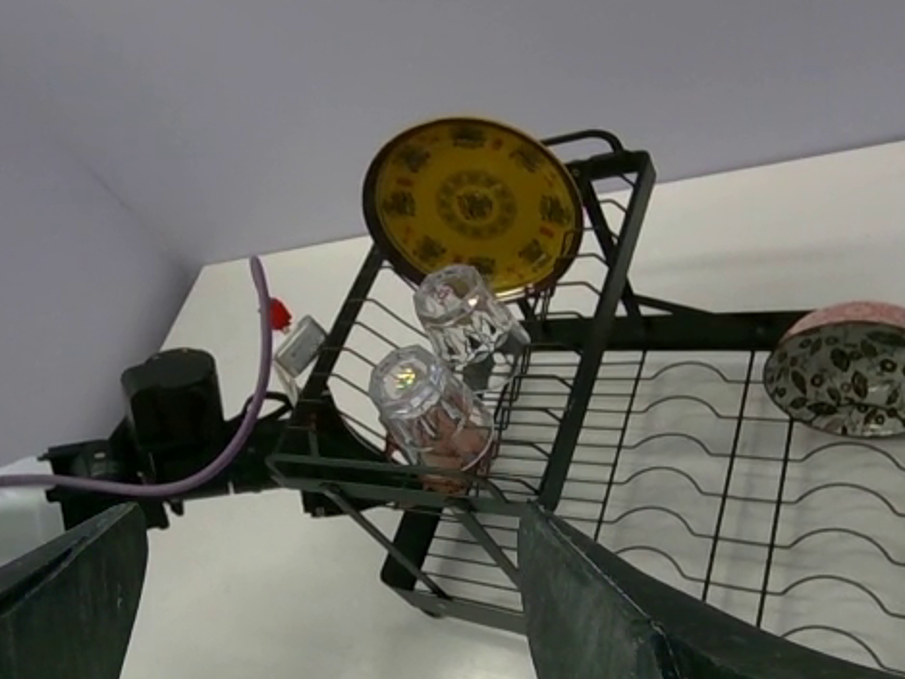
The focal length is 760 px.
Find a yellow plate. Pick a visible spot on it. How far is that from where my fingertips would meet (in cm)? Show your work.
Where the fingertips would meet: pixel (327, 526), depth: about 14.9 cm
Yellow plate: pixel (462, 190), depth: about 50.9 cm
Forward = object depth - fingertip depth = 50.9 - 14.9 = 36.0 cm
Right of the fingertips: about 7.7 cm
Down from the fingertips: about -18.1 cm
Straight-line distance = sqrt(forward^2 + right^2 + down^2) = sqrt(36.0^2 + 7.7^2 + (-18.1)^2) = 41.0 cm
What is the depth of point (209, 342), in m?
1.113
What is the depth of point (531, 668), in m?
0.607
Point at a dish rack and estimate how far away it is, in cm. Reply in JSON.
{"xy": [641, 431], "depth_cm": 64.4}
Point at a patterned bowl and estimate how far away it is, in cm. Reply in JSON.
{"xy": [861, 367], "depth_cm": 56.2}
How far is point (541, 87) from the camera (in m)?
0.763
